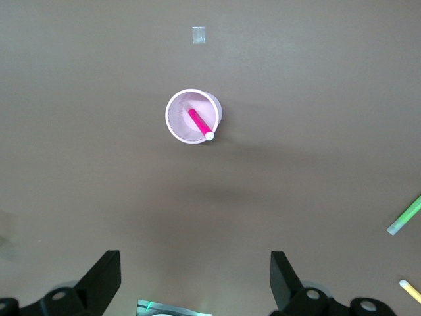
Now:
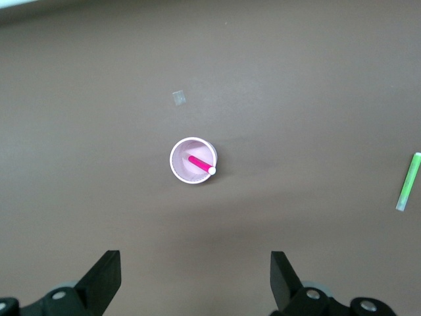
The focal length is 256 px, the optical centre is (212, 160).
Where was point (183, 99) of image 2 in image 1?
[202, 39]
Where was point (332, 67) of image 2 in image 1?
[390, 55]
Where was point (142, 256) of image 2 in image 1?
[114, 195]
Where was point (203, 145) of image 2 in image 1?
[209, 102]
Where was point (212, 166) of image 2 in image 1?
[211, 131]
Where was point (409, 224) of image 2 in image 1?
[392, 249]
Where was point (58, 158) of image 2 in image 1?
[44, 64]
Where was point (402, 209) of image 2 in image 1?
[393, 233]
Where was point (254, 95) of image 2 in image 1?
[286, 61]
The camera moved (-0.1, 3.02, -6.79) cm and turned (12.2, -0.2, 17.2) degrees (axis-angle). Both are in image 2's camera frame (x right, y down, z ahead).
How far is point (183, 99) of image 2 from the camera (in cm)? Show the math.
Same point in image 1: (202, 39)
Lens distortion: small
With the camera's turn undone = (202, 39) rotated by (-12.2, 0.2, -17.2) degrees = (178, 107)
Disparity in y = 107 - 99 = 8 px, too small to triangulate
Depth ≈ 58.1 cm
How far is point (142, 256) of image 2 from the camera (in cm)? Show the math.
Same point in image 1: (114, 195)
Lens distortion: small
With the camera's turn undone = (114, 195) rotated by (-12.2, 0.2, -17.2) degrees = (133, 282)
Disparity in y = 282 - 256 = 26 px
Pixels from centre = 282 - 160 = 122 px
Depth = (focal length * move down - pixels from centre * move ahead) / disparity = (256 * 3.02 - 122 * (-6.79)) / 26 = (773.12 - (-828.38)) / 26 = 1601.5 / 26 = 61.6 cm
